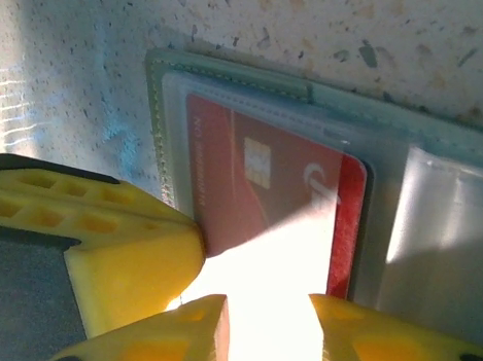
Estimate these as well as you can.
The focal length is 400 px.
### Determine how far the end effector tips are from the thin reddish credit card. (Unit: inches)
1.3

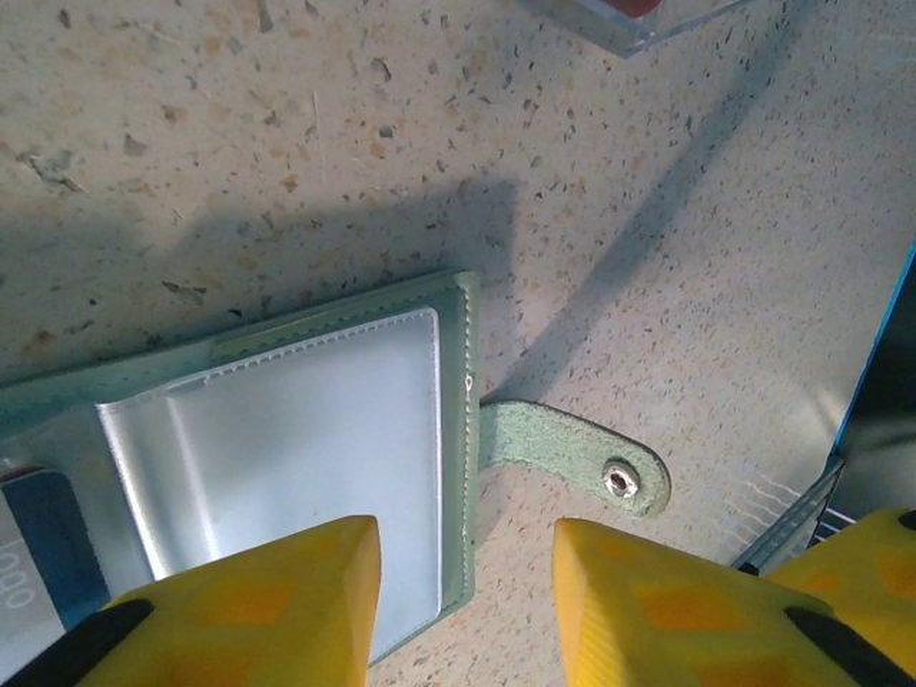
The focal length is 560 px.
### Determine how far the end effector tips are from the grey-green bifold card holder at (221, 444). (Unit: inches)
1.8

